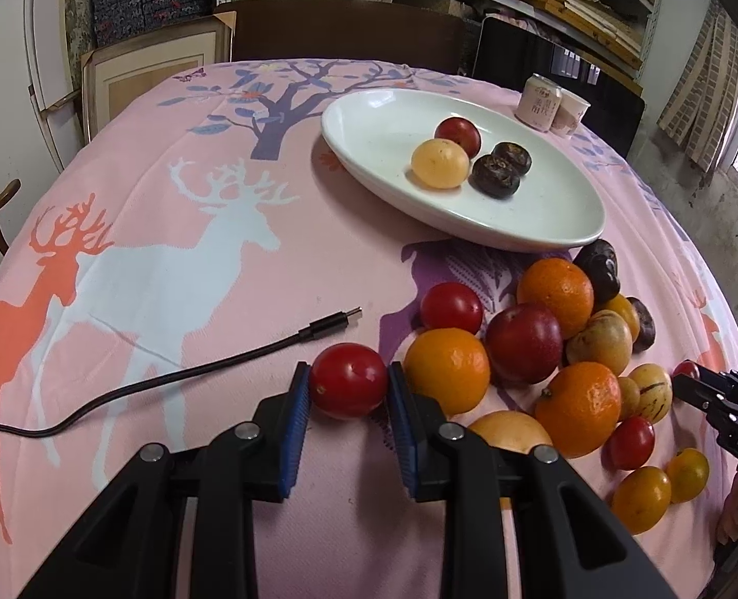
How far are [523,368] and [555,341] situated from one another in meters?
0.019

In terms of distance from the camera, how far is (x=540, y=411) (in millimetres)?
120

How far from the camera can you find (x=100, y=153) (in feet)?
0.661

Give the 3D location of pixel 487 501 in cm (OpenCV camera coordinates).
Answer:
(2.6, 4.3, 5.4)

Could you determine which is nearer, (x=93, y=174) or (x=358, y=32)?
(x=93, y=174)

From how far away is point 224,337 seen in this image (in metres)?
0.134

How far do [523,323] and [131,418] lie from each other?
176 millimetres

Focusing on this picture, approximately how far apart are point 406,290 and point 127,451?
0.160 metres

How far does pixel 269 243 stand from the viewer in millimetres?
174

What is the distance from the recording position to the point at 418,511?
0.105 metres

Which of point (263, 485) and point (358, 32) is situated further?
point (358, 32)

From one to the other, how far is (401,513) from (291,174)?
0.223 m

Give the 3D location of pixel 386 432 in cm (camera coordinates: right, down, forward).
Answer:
(0.8, 5.5, 12.4)

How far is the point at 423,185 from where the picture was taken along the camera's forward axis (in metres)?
0.219

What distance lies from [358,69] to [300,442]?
0.546m

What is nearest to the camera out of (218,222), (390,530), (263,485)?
(263,485)

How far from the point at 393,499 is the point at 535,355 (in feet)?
0.278

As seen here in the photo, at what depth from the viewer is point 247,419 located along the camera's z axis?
0.115m

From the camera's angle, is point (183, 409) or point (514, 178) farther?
point (514, 178)

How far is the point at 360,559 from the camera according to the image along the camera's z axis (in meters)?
0.090

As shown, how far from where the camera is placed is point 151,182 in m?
0.183

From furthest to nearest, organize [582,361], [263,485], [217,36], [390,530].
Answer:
1. [217,36]
2. [582,361]
3. [390,530]
4. [263,485]

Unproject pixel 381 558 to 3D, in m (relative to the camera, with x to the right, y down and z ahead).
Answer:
(0.007, 0.099, 0.091)
